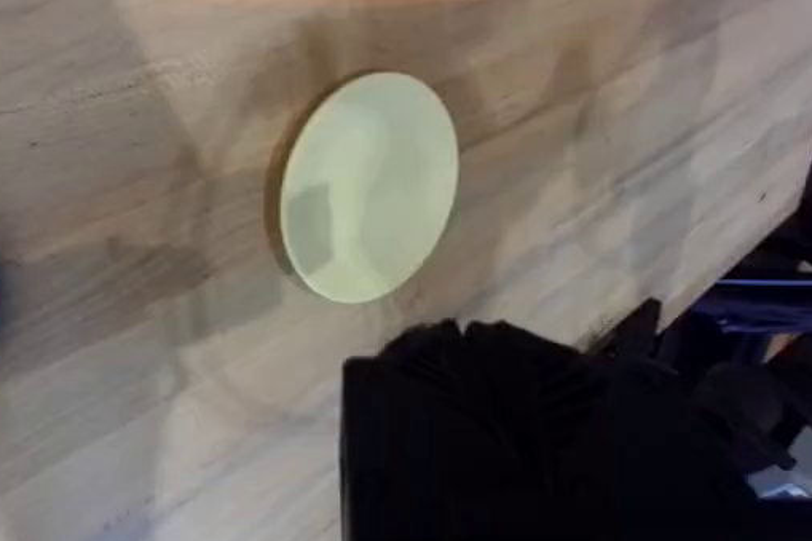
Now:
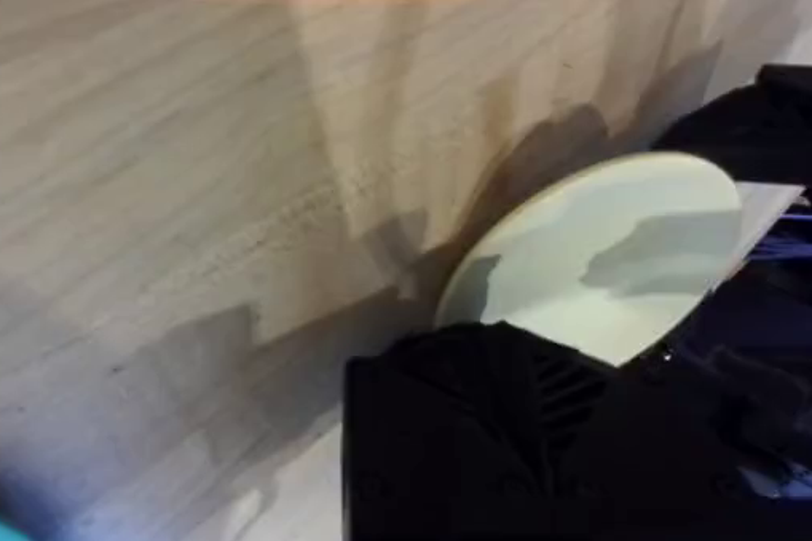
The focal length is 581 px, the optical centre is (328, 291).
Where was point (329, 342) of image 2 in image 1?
[200, 189]
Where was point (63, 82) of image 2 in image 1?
out of view
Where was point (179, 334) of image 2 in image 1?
[77, 134]
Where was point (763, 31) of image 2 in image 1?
[602, 40]
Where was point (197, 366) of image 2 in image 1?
[92, 165]
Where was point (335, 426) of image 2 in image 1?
[219, 274]
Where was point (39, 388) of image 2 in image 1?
out of view
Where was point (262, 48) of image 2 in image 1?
out of view
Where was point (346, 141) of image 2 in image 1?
[188, 31]
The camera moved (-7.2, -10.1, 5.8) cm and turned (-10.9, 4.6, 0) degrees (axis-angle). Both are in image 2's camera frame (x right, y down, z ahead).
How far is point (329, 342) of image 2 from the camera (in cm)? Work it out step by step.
In image 1: (200, 189)
Lens distortion: small
With the camera's turn undone = (200, 189) rotated by (10.9, -4.6, 0) degrees = (141, 66)
Disparity in y = 66 − 342 = -276 px
Pixels from centre = 66 − 291 = -225 px
Depth = (focal length × move down − pixels from centre × move ahead) / disparity = (581 × (-10.1) − (-225) × 5.8) / (-276) = (-5868.1 − (-1305)) / (-276) = -4563.1 / (-276) = 16.5 cm
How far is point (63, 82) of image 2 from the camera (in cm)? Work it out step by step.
In image 1: out of view, so can't triangulate
Estimated depth ≈ 8.4 cm
